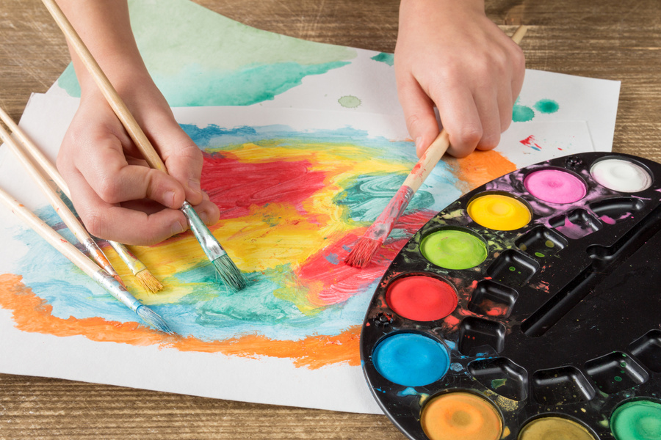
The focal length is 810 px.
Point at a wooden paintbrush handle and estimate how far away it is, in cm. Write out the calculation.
Pixel: (441, 142)
Edges: (409, 186), (525, 26)
Apparent span = √((525 − 409)² + (186 − 26)²) = 198 px
Real span ≈ 9.3 cm
Distance = focal length × real span ÷ apparent span = 810 × 9.3 ÷ 198 = 38.0 cm
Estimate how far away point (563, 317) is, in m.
0.313
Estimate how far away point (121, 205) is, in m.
0.342
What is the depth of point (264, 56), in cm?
48.1
